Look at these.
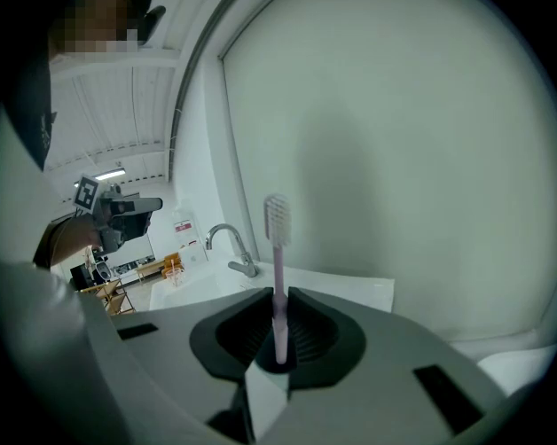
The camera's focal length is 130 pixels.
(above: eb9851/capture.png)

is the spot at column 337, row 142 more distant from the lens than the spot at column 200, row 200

No.

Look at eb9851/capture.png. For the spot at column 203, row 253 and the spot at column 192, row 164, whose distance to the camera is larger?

The spot at column 203, row 253.

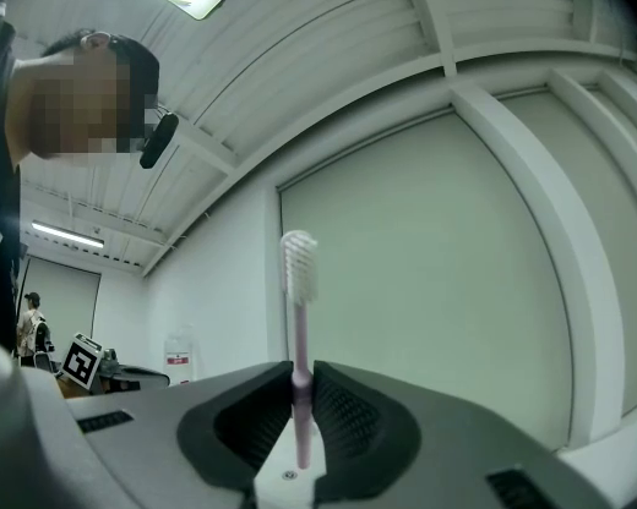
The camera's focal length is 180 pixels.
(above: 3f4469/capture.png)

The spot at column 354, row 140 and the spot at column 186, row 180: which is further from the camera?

The spot at column 186, row 180.

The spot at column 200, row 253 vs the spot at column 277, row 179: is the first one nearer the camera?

No.

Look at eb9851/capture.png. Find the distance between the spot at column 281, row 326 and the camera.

9.9 cm.

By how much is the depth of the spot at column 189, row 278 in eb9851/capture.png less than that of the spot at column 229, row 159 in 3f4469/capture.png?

79.2 cm.

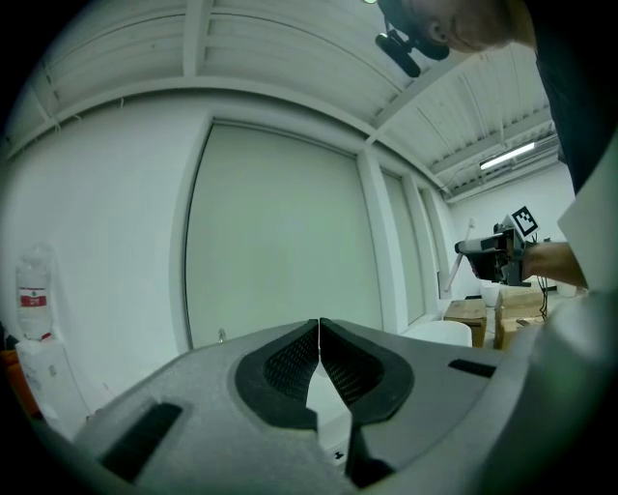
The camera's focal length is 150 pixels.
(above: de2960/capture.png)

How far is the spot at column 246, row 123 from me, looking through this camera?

100.5 cm.

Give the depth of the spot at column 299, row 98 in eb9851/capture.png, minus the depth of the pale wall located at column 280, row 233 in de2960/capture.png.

-58.8 cm.

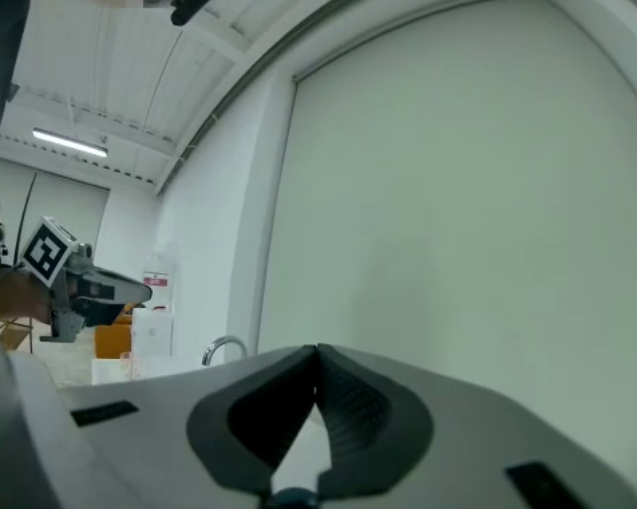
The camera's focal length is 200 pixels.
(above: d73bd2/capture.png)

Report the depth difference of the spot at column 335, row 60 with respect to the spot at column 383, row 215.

30.8 cm.

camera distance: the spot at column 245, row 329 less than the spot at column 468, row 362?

No.

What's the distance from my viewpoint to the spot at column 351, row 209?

68.9 cm.

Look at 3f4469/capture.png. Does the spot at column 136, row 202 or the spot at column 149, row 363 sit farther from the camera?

The spot at column 149, row 363.

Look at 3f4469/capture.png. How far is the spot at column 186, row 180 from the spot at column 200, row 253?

82.0 cm.

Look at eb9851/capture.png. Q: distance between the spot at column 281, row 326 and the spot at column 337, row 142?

48.8 cm.

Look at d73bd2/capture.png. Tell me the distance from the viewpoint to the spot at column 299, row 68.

103.8 cm.

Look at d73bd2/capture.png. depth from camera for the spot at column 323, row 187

79.7 cm.

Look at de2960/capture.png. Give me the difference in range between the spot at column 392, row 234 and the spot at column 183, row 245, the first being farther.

65.3 cm.

